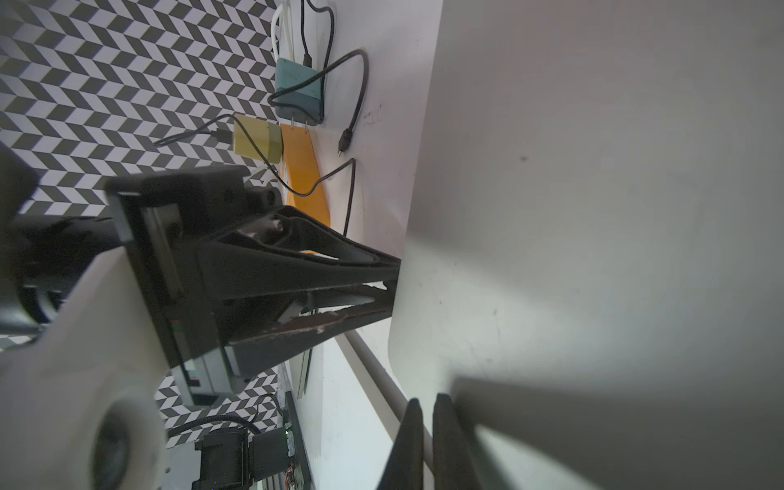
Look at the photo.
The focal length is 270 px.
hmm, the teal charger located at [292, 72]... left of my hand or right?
left
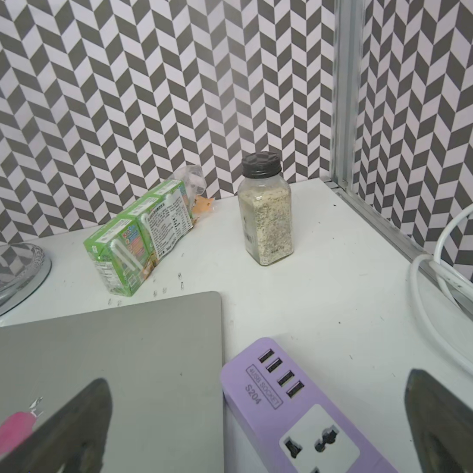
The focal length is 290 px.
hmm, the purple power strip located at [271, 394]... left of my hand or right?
right
